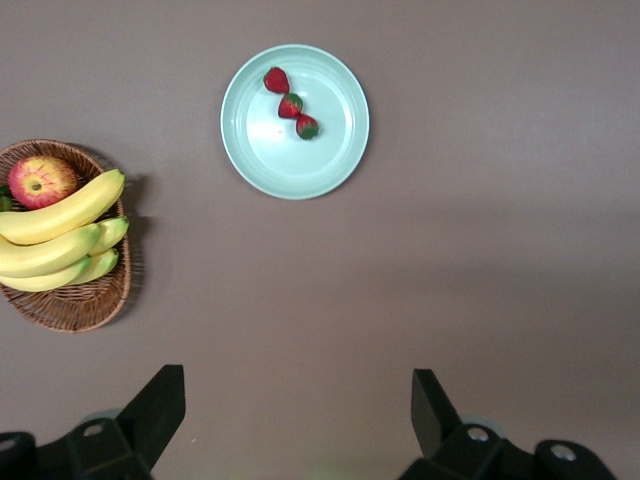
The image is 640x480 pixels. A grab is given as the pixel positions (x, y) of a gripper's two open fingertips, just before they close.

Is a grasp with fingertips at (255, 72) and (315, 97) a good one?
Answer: No

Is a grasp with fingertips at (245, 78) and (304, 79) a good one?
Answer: No

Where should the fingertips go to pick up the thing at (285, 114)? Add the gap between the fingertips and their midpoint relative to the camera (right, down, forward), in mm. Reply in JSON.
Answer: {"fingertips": [[271, 121], [307, 95]], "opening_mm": 60, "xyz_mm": [-46, -186, 530]}

